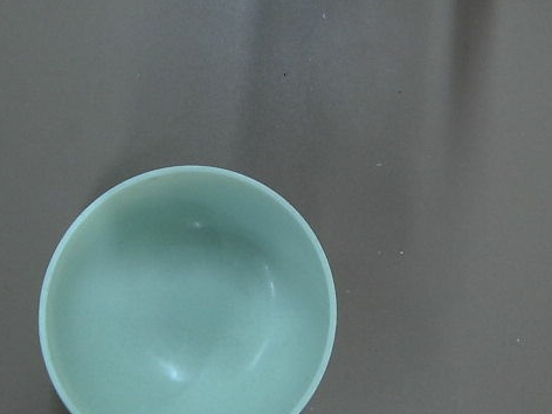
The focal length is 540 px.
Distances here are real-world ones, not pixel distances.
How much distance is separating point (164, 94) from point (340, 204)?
0.122 meters

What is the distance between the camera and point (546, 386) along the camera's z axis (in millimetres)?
309

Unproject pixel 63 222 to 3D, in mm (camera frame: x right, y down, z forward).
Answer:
(-120, 9, 305)

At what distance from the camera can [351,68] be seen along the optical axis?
325 mm

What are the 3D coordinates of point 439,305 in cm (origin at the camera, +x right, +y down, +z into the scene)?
(9.4, 5.7, 31.1)

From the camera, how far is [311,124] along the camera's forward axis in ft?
1.049

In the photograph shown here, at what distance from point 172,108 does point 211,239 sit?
0.081m

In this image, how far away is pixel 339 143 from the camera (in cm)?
31.9

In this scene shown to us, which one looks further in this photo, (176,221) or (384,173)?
(384,173)

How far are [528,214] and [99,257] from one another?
24.3 cm

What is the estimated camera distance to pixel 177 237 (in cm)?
29.9

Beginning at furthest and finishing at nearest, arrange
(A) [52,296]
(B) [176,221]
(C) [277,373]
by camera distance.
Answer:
(B) [176,221], (C) [277,373], (A) [52,296]

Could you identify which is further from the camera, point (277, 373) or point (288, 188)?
point (288, 188)

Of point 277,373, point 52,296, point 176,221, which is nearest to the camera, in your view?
point 52,296

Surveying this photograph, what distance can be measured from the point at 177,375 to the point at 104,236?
85 millimetres

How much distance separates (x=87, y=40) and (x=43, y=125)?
2.23 inches

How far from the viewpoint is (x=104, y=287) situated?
0.282 meters

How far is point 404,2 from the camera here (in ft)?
1.089

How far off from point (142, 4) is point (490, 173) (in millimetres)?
231

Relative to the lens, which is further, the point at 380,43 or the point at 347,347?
the point at 380,43

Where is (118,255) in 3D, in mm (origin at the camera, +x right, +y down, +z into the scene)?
(-83, 26, 285)

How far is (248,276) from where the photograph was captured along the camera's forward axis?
30.1cm

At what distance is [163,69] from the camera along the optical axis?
0.318 m
